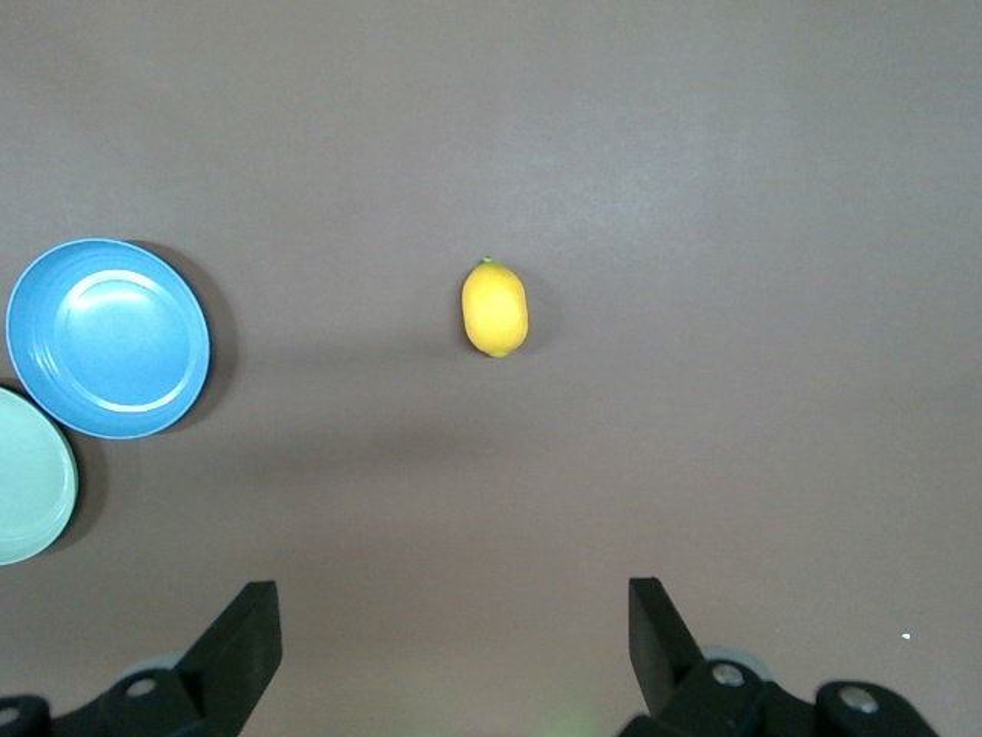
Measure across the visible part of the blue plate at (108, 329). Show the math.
Actual span ≈ 19.6 cm
Edge pixels: (108, 240), (108, 436)
Span in the image = 436 − 240 = 196 px
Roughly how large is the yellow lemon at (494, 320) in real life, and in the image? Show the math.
Actual span ≈ 8.7 cm
Edge pixels: (494, 261), (494, 356)
Span in the image = 356 − 261 = 95 px
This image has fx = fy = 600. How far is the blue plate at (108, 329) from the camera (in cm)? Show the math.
Depth = focal length × actual span ÷ span in the image = 600 × 19.6 ÷ 196 = 60.0 cm
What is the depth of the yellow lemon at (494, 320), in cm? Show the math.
Depth = focal length × actual span ÷ span in the image = 600 × 8.7 ÷ 95 = 54.9 cm
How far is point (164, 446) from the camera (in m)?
0.618
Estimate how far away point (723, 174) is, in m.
0.559
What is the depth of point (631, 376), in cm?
59.7
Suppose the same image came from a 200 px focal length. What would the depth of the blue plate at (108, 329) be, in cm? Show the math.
Depth = focal length × actual span ÷ span in the image = 200 × 19.6 ÷ 196 = 20.0 cm
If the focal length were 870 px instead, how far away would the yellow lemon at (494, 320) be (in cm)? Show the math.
Depth = focal length × actual span ÷ span in the image = 870 × 8.7 ÷ 95 = 79.7 cm
